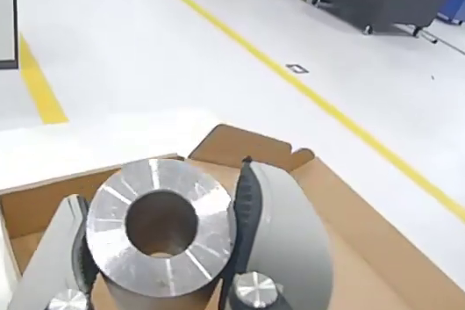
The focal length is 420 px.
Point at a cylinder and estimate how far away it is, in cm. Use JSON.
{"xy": [161, 219], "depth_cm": 12.0}
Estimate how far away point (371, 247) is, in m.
0.527
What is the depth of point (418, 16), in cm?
324.0
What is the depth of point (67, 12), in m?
2.482
